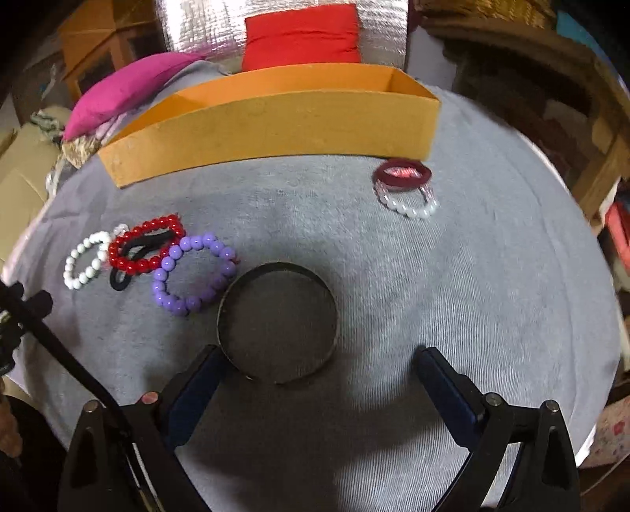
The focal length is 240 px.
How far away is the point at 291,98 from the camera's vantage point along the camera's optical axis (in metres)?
0.144

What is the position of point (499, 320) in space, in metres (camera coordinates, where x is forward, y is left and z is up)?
(0.105, -0.099, -0.024)

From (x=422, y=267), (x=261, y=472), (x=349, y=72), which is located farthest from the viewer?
(x=349, y=72)

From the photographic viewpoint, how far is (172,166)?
195 mm

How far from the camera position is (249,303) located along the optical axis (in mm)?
115

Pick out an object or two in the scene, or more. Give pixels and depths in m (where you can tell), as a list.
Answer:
- clear-and-white bracelet (409, 210)
- shallow round dark tin (277, 322): 0.109 m
- maroon hair tie (423, 173)
- long orange box (275, 130): 0.170 m

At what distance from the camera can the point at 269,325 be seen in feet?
0.357

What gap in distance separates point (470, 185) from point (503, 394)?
160 mm

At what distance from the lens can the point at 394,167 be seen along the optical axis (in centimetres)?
17.3

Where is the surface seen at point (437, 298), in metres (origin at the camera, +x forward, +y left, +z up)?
(0.113, -0.060, -0.011)

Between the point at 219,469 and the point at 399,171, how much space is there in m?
0.218

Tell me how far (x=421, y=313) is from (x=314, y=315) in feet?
0.170

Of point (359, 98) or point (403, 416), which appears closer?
point (403, 416)

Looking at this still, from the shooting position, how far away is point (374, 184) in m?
0.161

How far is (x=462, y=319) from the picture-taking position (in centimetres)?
10.7

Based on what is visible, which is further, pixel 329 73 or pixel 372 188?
pixel 329 73

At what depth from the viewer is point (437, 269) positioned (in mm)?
121

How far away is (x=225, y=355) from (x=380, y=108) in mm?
192
